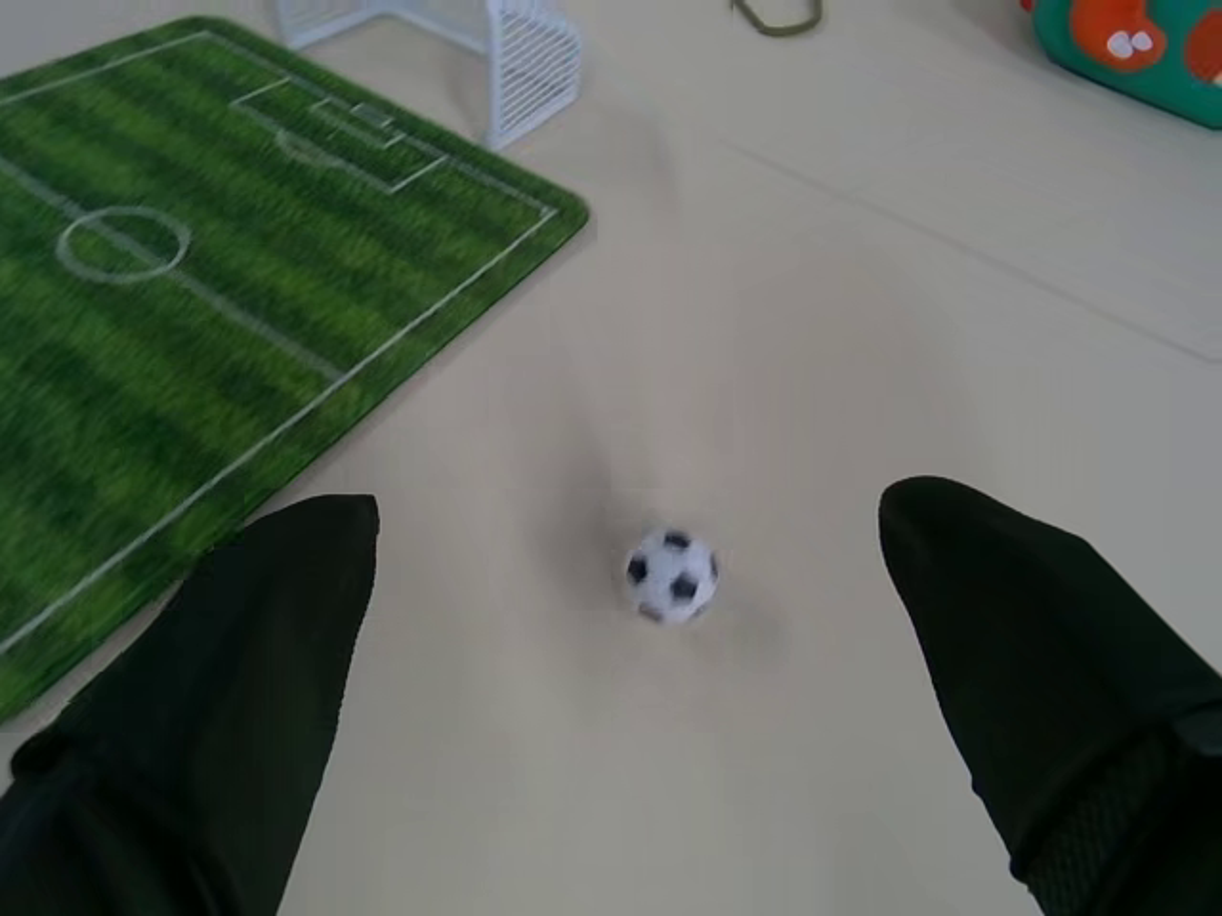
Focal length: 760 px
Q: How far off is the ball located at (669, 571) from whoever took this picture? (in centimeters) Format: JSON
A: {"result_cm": 17.6}
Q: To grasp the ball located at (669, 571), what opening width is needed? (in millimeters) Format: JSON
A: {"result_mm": 22}
